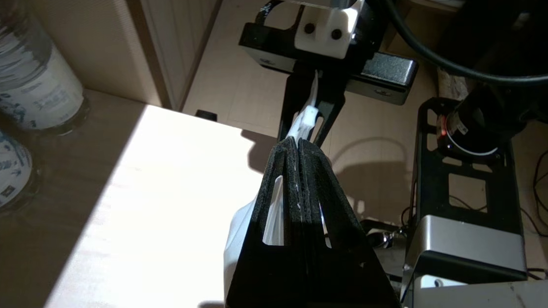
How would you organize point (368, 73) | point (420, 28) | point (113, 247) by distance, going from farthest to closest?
1. point (420, 28)
2. point (113, 247)
3. point (368, 73)

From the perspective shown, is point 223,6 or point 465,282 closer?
point 465,282

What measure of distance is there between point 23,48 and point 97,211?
0.477 ft

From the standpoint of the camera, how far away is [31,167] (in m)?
0.28

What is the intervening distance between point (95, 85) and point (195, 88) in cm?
91.0

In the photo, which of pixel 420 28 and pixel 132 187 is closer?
pixel 132 187

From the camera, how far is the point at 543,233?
47.21 inches

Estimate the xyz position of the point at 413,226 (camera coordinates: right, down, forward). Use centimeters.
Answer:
(21.3, 11.1, 48.9)

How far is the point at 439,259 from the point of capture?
1.469 feet

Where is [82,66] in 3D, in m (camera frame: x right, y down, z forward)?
(-0.189, -0.086, 0.312)

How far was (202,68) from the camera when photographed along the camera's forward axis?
1.26m

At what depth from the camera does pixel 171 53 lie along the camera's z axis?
36.99 inches

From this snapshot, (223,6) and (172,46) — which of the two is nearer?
(172,46)

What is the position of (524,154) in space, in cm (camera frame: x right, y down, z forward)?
(103.4, 0.3, 133.2)

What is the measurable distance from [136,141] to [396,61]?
25.8 cm

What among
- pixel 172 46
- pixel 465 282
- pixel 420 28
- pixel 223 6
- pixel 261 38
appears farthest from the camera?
pixel 223 6

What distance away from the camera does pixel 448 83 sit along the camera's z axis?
4.171ft

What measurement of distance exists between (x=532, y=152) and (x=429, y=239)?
1239mm

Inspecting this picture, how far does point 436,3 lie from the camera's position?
1.11 m

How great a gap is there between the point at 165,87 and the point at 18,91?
12.6cm

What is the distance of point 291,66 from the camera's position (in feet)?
0.70

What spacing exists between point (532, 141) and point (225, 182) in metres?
1.55

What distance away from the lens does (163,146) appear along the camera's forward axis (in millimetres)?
327
